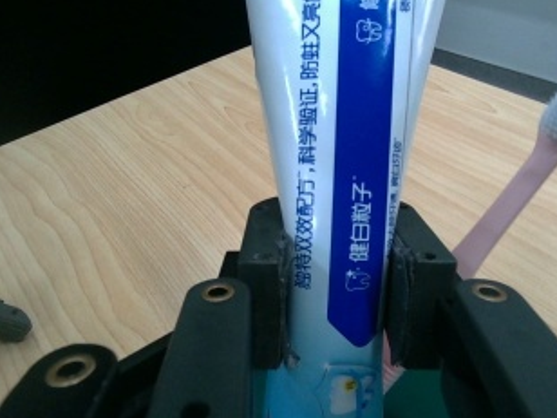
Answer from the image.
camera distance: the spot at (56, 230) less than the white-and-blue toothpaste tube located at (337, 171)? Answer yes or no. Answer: No.
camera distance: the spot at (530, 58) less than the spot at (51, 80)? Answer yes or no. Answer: No.
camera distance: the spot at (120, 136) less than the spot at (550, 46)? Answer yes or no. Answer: Yes.
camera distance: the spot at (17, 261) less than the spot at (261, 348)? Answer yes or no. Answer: No.
